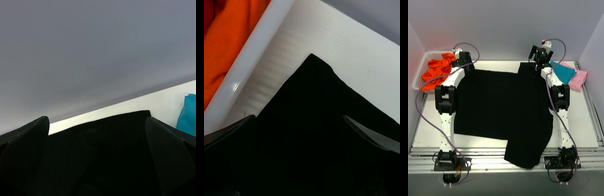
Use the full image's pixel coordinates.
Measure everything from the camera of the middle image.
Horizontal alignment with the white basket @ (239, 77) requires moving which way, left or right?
The answer is left.

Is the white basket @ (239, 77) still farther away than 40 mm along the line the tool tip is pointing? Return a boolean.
false

